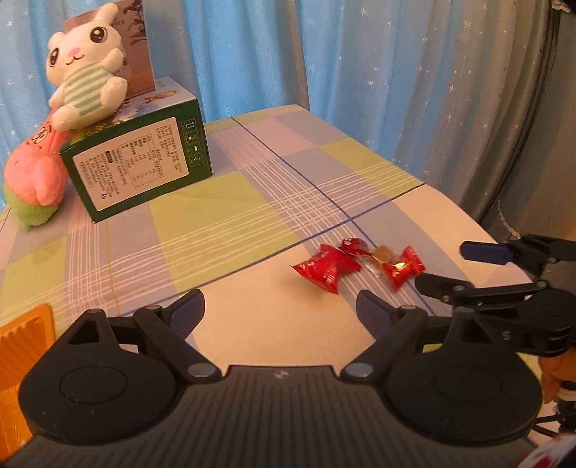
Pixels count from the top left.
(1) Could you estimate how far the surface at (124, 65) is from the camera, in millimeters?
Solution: 324 mm.
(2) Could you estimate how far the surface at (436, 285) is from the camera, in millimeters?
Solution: 182 mm.
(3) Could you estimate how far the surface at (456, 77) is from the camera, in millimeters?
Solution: 672 mm.
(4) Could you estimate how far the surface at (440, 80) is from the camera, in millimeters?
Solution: 685 mm.
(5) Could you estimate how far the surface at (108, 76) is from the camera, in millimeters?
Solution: 259 mm.
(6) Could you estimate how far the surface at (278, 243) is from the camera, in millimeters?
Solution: 306 mm.
